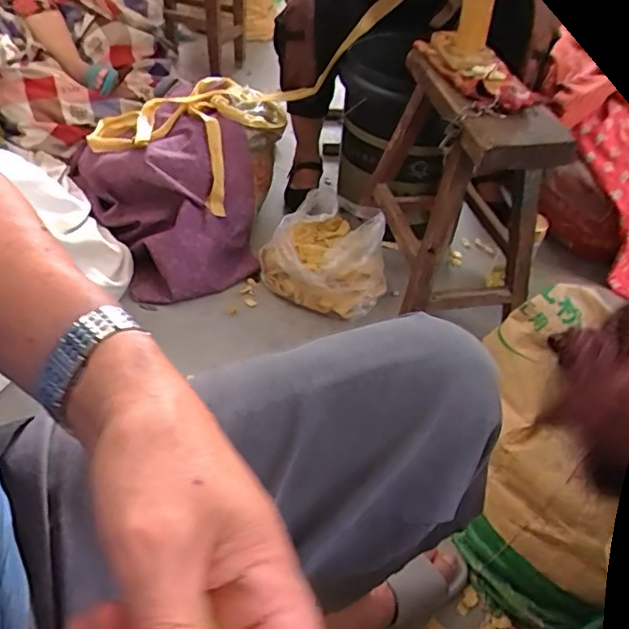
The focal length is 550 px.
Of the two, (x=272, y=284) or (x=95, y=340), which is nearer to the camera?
(x=95, y=340)

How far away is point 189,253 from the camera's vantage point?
41.98 inches

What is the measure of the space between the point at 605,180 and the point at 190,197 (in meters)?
0.855

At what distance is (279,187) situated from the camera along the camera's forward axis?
153.3cm

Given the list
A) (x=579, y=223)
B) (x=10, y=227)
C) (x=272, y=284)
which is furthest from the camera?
(x=579, y=223)

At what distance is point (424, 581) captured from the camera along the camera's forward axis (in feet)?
2.218

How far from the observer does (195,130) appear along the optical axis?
1.170 meters

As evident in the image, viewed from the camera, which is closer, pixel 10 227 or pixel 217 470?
pixel 217 470

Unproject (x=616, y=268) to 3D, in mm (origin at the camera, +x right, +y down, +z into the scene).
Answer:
(677, -102, 1231)

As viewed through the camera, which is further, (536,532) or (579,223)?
(579,223)

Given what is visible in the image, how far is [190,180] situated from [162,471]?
1.017m

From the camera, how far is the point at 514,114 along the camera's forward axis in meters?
0.804

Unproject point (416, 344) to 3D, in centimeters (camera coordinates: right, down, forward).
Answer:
(6.8, 2.0, 36.3)

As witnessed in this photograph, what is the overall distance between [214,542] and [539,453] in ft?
1.926

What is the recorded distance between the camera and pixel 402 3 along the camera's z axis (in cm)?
106.7

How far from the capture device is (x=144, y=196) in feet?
3.701

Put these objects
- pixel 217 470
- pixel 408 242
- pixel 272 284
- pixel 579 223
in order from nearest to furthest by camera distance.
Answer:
1. pixel 217 470
2. pixel 408 242
3. pixel 272 284
4. pixel 579 223

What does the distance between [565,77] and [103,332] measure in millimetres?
1368

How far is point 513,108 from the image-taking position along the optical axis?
31.52 inches

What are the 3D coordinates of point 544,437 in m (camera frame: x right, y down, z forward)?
(0.288, 0.154, 0.686)

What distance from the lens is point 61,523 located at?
0.305 m

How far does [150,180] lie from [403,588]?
872 millimetres

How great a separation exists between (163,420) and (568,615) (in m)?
0.665
